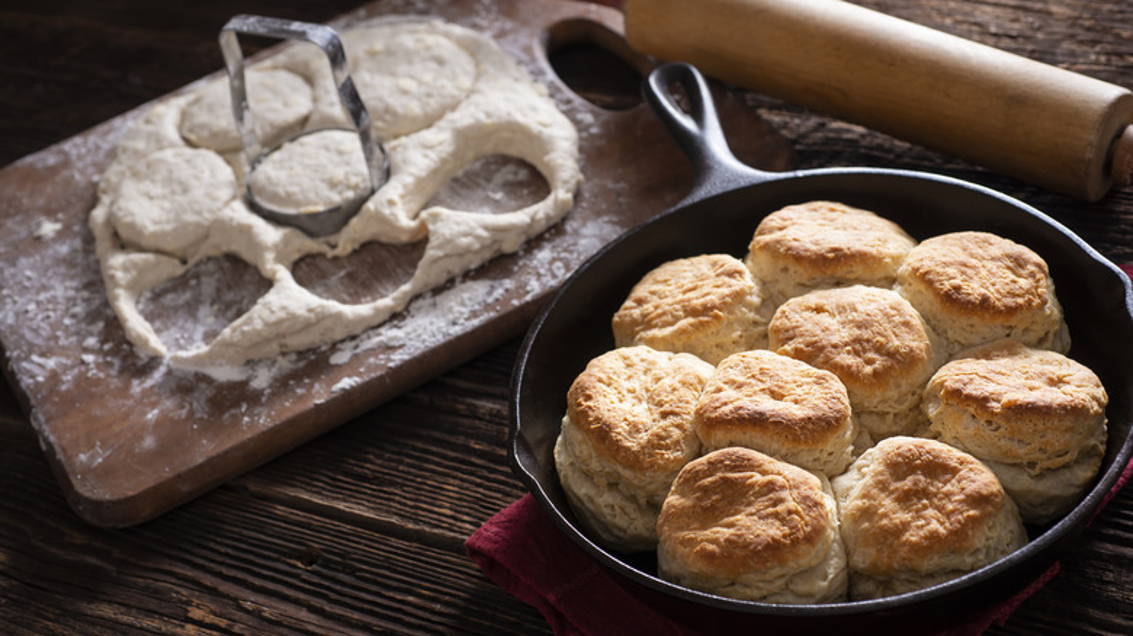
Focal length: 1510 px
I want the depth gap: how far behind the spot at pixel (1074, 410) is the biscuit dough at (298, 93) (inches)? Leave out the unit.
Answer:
11.5
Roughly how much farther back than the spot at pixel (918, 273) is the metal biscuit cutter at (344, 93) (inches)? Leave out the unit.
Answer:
5.6
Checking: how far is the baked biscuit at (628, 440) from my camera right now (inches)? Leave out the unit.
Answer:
22.7
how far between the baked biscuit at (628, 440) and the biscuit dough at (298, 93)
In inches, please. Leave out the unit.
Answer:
14.2
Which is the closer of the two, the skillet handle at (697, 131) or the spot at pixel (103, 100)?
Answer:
skillet handle at (697, 131)
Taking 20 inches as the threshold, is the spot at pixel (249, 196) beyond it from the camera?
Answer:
yes
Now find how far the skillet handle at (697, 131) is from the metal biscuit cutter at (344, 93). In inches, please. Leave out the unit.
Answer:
7.0
